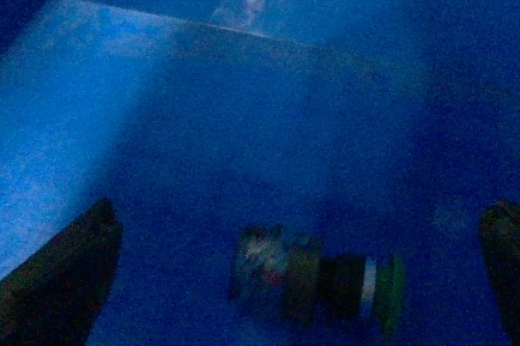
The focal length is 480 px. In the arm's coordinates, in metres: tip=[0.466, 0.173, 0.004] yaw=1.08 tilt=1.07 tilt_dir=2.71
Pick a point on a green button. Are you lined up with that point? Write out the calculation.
Green button: pixel (324, 279)
Where the gripper would land if lowered vertically: (307, 308)
Gap right in the picture ≈ 0.008 m
Gap up in the picture ≈ 0.015 m
Picture right, in the arm's axes = (cos(yaw), sin(yaw)) = (cos(1.08), sin(1.08)) = (0.471, 0.882)
Picture up, in the arm's axes = (-sin(yaw), cos(yaw)) = (-0.882, 0.471)
Move = gap right × picture right + gap up × picture up = 0.008 × (0.471, 0.882) + 0.015 × (-0.882, 0.471) = (-0.009, 0.014) m
Goal = tip + move = (0.466, 0.173) + (-0.009, 0.014) = (0.457, 0.187) m
Distance to move = √((-0.009)² + 0.014²) = 0.017 m
Lined up (within 0.02 m)? 0.017 < 0.02, so yes
